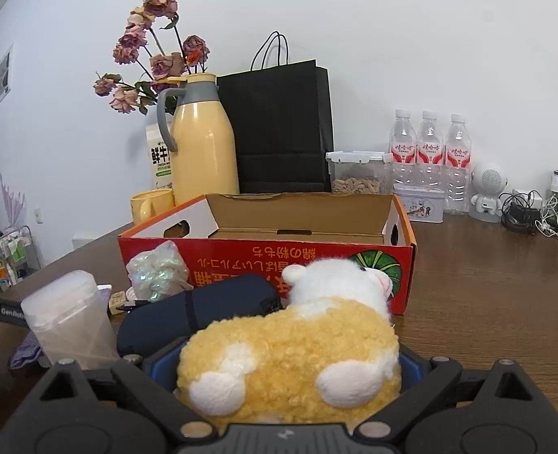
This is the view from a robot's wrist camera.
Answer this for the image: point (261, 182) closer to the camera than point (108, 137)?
yep

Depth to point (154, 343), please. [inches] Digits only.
8.0

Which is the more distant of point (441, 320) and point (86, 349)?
point (441, 320)

